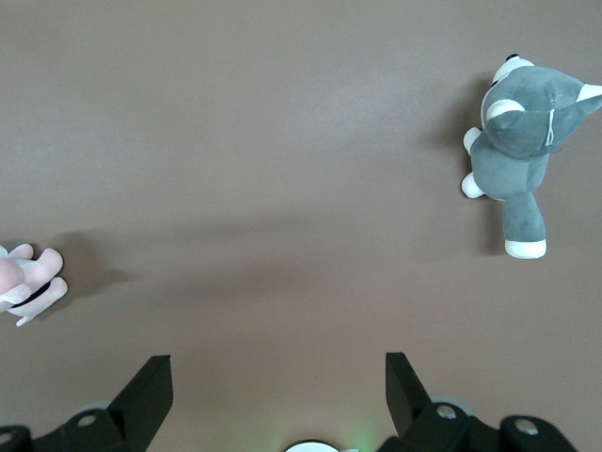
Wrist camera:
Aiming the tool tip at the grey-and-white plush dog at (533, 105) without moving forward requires 290 millimeters to the right and 173 millimeters up.
